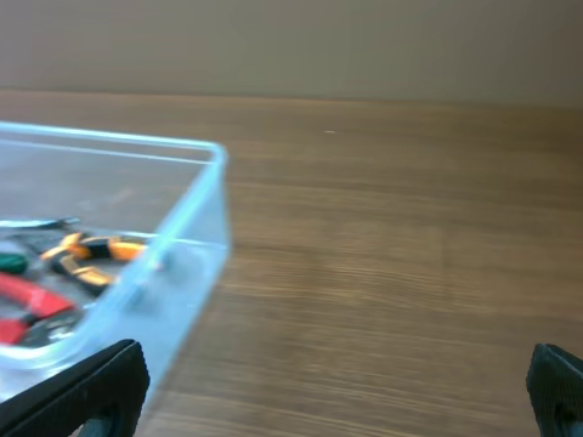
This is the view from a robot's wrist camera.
At what distance from the camera does the pliers near <41, 328> appear (inches)? Number only. Answer: 10.3
The pliers near <41, 328>, left of the hand or right of it? Answer: left
